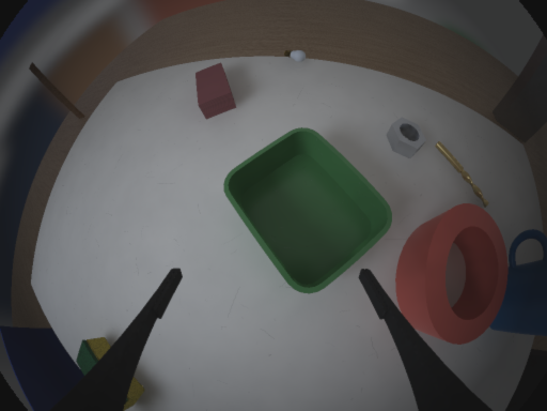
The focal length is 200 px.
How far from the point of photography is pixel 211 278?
0.548 feet

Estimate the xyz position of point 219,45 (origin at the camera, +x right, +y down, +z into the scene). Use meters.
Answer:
(-0.549, -1.625, 1.514)

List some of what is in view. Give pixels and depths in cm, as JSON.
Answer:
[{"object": "block", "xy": [214, 91], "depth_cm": 21.5}, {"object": "bulb", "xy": [296, 55], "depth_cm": 24.2}, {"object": "nut", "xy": [408, 132], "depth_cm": 18.2}, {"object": "tray", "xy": [308, 208], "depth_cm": 17.5}]

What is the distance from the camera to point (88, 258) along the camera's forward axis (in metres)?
0.192

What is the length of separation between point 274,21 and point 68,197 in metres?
2.553

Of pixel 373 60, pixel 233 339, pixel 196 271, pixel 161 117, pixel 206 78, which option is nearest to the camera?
pixel 233 339

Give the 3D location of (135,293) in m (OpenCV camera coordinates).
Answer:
(-0.154, 0.098, 0.169)

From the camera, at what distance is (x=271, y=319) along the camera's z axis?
149mm

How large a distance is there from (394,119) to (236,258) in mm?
242

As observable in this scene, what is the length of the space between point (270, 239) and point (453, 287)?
7.68 inches

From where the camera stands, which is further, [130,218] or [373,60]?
[373,60]

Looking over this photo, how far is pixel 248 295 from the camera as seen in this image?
0.158 metres

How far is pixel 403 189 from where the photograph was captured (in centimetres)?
17.1

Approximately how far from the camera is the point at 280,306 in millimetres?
152

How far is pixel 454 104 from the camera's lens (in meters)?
0.202

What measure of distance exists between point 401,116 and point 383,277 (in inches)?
7.79

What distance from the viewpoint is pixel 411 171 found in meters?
0.176

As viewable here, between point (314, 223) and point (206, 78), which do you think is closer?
point (314, 223)
